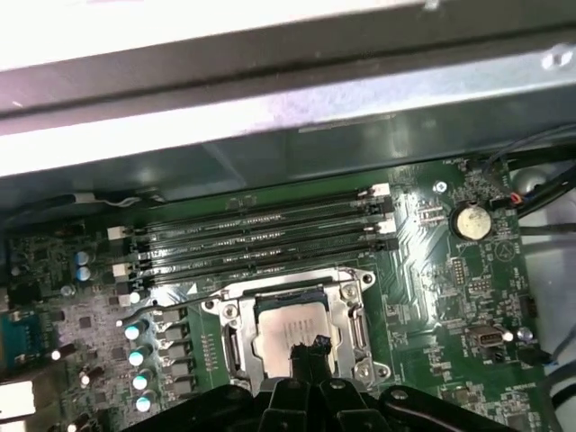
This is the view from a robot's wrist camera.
Q: How far away does pixel (442, 45) sit from the point where this was shot (mm)?
A: 64 millimetres
Q: Need depth of pixel (245, 323) from the camera. (in mm)
A: 205 millimetres
Q: Is pixel (460, 412) nearer to the point the photo was taken from than pixel (223, 202)?
A: yes
Q: In this picture, how far from the camera is pixel (394, 406) (mm)?
A: 105 millimetres
Q: Need depth of pixel (81, 373) from the camera. (in mm)
A: 207 millimetres
Q: What's the 3D distance pixel (442, 45) to pixel (394, 406) (mm)?
A: 96 millimetres
